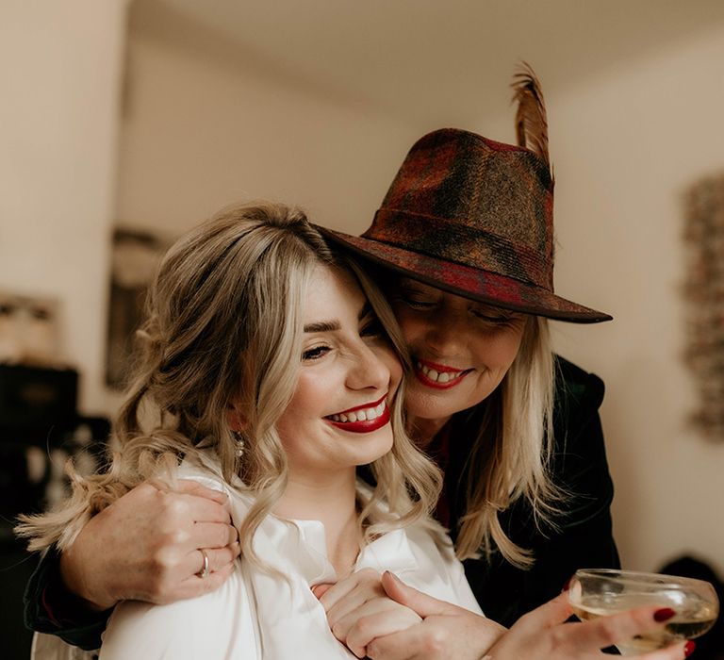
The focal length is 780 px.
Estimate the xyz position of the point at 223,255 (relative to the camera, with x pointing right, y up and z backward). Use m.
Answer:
(-0.23, 0.13, -1.31)

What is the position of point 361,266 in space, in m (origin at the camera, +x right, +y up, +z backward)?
(0.00, 0.11, -1.35)

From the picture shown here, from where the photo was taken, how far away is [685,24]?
332 cm

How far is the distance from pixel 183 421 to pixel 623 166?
9.39ft

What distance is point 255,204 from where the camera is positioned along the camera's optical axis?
4.48ft

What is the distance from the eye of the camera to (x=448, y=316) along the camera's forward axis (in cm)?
146

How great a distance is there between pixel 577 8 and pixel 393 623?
286 centimetres

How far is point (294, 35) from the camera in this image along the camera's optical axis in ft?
11.9

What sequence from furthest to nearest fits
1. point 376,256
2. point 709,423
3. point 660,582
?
point 709,423
point 376,256
point 660,582

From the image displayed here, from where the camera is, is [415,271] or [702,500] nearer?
[415,271]

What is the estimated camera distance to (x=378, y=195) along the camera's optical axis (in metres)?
4.32

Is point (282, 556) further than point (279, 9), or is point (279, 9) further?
point (279, 9)

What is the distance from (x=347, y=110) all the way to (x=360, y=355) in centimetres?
318

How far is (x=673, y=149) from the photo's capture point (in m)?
3.48

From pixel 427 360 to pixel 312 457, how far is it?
12.0 inches

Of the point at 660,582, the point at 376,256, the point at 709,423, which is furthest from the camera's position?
the point at 709,423

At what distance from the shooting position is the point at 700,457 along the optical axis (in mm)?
3344

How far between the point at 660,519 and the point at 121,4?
335 centimetres

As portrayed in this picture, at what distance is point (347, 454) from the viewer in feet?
4.20

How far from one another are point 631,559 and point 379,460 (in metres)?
2.54

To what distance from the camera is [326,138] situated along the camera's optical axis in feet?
13.9

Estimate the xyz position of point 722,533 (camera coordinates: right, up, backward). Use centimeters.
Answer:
(151, -85, -325)
